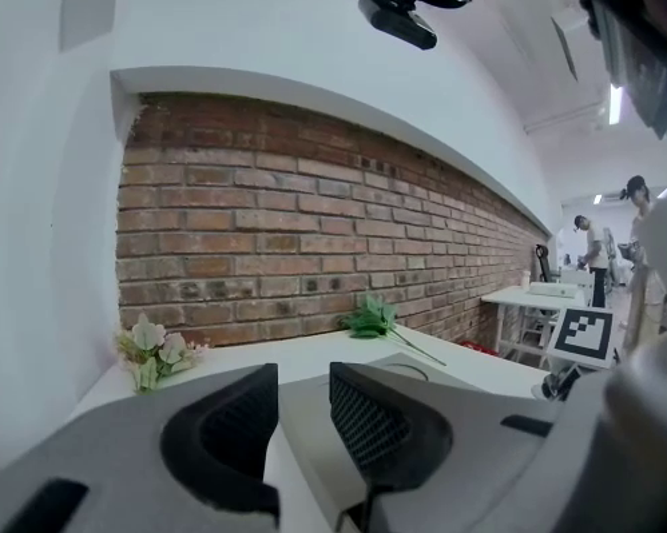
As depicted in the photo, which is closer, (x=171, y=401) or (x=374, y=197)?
(x=171, y=401)

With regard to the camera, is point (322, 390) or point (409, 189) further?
point (409, 189)

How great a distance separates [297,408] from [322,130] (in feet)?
2.342

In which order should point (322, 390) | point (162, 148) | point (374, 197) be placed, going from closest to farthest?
1. point (322, 390)
2. point (162, 148)
3. point (374, 197)

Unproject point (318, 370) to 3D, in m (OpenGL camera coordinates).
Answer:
(-0.025, -0.209, -0.377)

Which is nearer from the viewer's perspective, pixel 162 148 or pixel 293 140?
pixel 162 148

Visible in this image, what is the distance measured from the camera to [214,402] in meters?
0.060

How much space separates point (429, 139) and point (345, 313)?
70.4 cm

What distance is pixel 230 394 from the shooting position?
6.8 cm

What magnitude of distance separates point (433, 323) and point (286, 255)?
730 millimetres

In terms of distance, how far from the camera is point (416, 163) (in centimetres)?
80.8

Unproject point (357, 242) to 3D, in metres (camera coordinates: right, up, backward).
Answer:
(0.077, 0.077, -0.644)

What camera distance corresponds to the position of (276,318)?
1.673ft

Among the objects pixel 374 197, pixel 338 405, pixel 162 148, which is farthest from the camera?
pixel 374 197

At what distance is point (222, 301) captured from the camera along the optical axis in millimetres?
440

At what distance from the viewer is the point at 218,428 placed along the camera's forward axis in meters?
0.054

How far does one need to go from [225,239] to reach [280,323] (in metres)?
0.263

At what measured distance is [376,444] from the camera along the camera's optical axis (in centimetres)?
6.5

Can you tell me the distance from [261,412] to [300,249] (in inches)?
18.91

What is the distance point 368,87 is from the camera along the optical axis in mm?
485

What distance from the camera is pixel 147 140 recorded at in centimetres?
32.8

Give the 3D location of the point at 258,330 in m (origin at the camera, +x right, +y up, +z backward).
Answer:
(-0.191, -0.169, -0.485)

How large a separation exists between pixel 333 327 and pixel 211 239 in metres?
0.424
